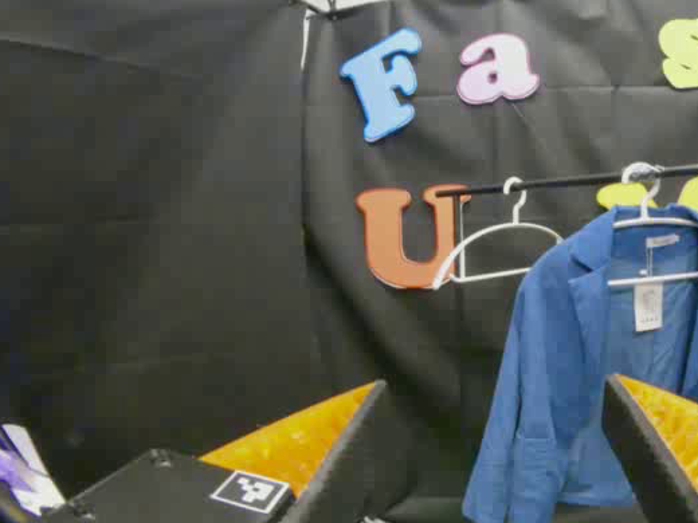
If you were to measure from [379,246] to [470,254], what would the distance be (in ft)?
0.795

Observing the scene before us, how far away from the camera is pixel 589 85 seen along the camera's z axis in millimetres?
854

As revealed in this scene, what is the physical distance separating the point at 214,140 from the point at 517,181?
712 mm

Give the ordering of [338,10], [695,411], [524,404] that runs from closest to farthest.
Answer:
[695,411]
[524,404]
[338,10]

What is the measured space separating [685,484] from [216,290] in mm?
998

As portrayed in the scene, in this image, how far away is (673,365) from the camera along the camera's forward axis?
0.487m

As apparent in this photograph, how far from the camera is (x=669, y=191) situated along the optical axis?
2.529 ft

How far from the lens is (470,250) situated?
104.3 cm

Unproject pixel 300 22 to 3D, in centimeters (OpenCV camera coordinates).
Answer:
(-21.3, -79.9, 113.0)

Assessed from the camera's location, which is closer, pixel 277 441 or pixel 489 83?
pixel 277 441

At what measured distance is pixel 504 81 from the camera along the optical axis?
95.0 centimetres

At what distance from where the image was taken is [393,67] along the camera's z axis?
1.071m

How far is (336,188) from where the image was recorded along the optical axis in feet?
3.820

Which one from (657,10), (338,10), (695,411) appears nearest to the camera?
(695,411)

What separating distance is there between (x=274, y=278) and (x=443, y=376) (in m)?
0.523

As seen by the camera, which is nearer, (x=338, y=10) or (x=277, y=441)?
(x=277, y=441)

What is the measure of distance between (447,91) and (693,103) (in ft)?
2.140

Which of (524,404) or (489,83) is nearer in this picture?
(524,404)

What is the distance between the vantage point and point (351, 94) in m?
1.154

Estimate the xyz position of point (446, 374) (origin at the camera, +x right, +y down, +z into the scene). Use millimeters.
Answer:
(239, 348, 1095)

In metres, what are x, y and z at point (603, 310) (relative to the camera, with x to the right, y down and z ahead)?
(0.319, 0.082, 0.480)

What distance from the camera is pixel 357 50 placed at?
112.8 centimetres

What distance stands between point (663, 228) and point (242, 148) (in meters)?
0.944
